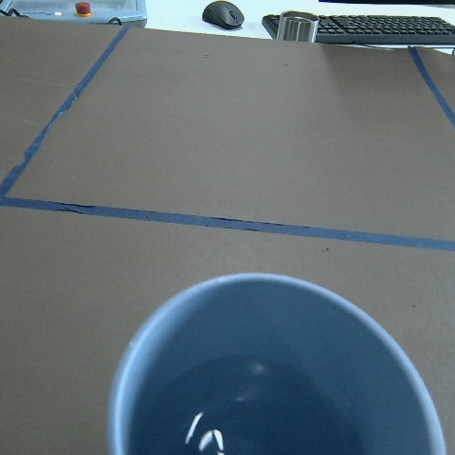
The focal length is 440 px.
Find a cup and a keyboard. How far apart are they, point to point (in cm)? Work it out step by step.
Cup: at (297, 26), depth ≈ 62.7 cm
Keyboard: at (385, 30), depth ≈ 92.8 cm
Difference in the image plane ≈ 27.8 cm
Depth difference = 92.8 - 62.7 = 30.1 cm
Distance = sqrt(difference in the image plane^2 + depth difference^2) = sqrt(27.8^2 + 30.1^2) = 41.0 cm
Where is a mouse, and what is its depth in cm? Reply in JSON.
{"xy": [223, 14], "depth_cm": 94.2}
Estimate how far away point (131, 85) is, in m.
0.480
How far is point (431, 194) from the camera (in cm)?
35.9
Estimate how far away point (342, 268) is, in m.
0.291
